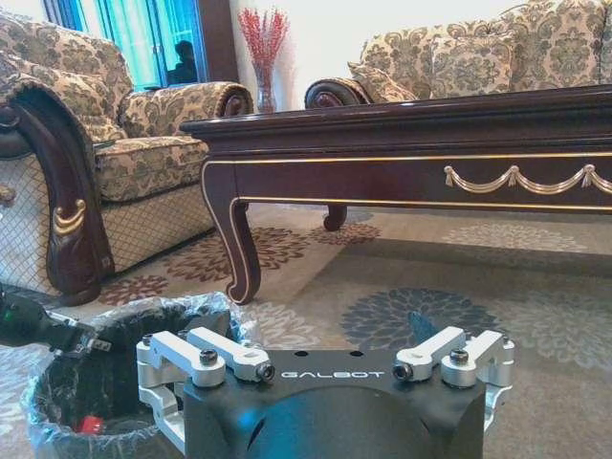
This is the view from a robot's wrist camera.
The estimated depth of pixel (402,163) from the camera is 0.76 metres.
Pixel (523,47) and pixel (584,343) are 1.88 metres apart.
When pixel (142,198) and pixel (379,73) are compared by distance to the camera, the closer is pixel (142,198).
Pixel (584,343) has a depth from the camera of 0.79 metres.
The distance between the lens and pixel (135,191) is 1.26 metres.
